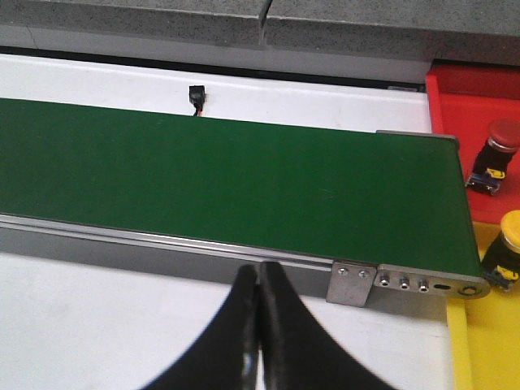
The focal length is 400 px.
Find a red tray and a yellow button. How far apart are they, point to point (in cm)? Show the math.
Red tray: at (468, 97), depth ≈ 53.0 cm
Yellow button: at (509, 223), depth ≈ 31.7 cm
Offset in the image plane ≈ 16.6 cm
Depth offset = 53.0 - 31.7 = 21.3 cm
Distance = √(offset in the image plane² + depth offset²) = √(16.6² + 21.3²) = 27.0 cm
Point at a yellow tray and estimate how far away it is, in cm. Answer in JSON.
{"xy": [484, 325], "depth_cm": 33.9}
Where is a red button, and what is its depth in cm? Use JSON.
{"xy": [504, 130], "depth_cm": 38.0}
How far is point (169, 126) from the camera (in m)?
0.413
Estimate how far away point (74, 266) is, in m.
0.392
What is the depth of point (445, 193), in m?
0.346
